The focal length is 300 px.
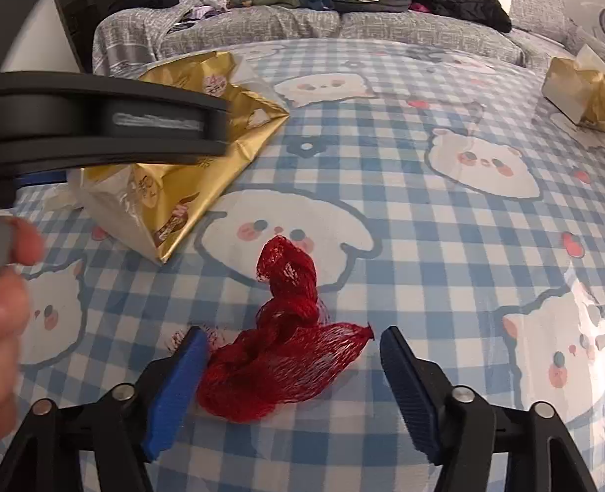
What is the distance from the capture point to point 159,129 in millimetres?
76

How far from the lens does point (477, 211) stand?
0.575ft

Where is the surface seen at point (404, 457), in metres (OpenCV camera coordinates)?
(0.043, 0.087, 0.099)

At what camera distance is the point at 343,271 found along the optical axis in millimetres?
156

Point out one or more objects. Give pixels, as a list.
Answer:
- crumpled red mesh net bag [285,354]

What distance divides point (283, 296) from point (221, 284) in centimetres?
5.1

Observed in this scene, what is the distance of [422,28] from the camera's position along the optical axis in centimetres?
71.6

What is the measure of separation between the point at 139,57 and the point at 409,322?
1.18 metres

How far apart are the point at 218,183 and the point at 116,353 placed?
122 mm

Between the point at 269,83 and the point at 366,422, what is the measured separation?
326 mm

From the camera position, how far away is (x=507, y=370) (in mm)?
115

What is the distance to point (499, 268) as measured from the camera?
5.88 inches

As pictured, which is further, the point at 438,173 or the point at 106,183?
the point at 438,173

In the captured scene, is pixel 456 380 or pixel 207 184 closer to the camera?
pixel 456 380

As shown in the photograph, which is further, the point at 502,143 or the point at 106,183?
the point at 502,143

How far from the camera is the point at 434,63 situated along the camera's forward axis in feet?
1.11

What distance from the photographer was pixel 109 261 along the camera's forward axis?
0.560 ft

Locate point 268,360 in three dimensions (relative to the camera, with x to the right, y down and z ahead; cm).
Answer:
(-1.3, 4.3, 10.9)
